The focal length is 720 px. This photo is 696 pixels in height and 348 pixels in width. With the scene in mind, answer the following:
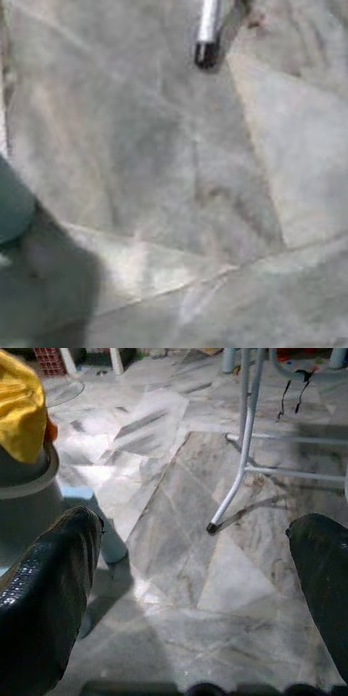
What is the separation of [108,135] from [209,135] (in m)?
0.126

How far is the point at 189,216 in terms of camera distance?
835 millimetres

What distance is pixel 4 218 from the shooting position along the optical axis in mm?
777

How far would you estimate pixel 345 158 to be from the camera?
86.7 centimetres

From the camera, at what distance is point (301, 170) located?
862mm

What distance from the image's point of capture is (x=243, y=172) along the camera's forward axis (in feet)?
2.832

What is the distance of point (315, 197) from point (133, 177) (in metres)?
0.217

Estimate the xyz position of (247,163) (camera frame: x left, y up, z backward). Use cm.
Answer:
(-9.0, 1.3, -86.8)

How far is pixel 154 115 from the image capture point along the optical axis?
906 mm

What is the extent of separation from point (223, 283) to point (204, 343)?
7.1 cm

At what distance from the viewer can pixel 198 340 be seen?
0.761 metres

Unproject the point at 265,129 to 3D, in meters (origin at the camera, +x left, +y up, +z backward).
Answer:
(-0.115, 0.055, -0.891)

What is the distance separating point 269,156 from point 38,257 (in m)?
0.300

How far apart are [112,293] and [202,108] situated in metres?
0.268

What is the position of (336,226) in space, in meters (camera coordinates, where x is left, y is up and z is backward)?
(-0.186, -0.060, -0.823)

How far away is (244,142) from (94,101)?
0.201 metres

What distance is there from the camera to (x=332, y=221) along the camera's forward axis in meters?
0.826

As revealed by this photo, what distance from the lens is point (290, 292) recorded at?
78.4 cm
